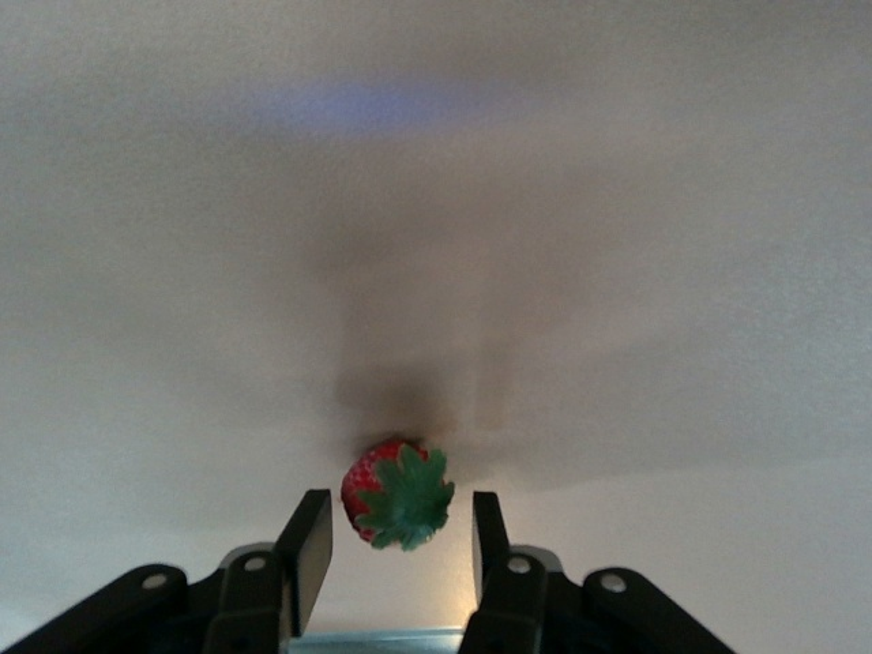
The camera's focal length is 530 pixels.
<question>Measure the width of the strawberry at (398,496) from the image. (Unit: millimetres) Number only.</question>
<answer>30</answer>
